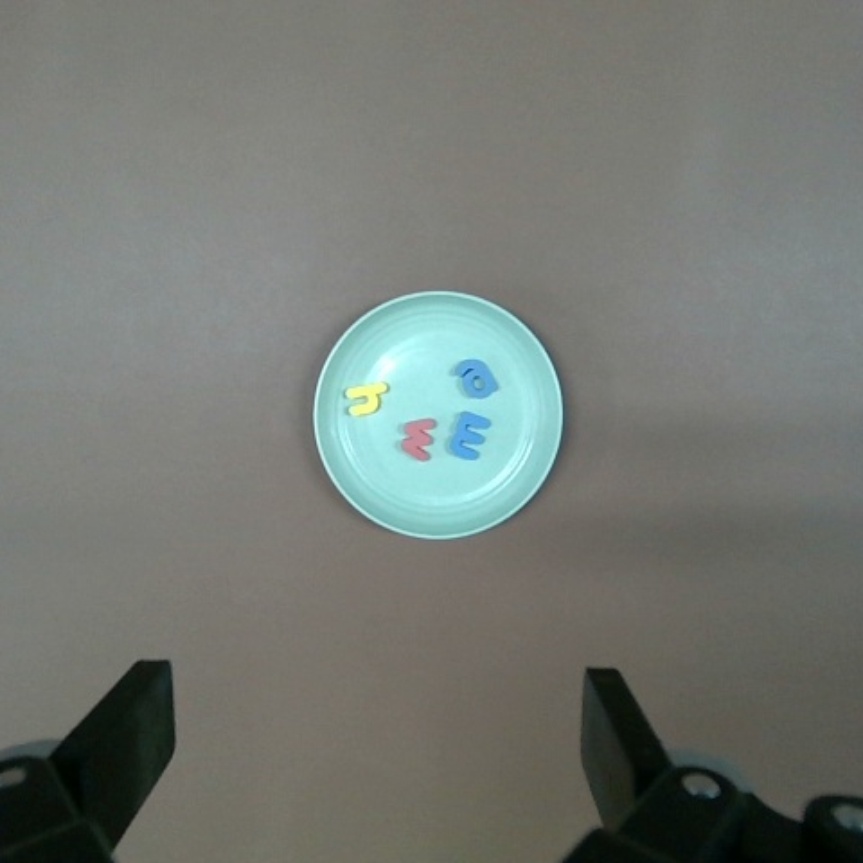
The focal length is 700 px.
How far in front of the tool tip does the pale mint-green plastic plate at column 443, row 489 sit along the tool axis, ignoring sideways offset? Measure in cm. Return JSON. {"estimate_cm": 43}
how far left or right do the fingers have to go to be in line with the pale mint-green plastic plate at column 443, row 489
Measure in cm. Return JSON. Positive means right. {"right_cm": 3}
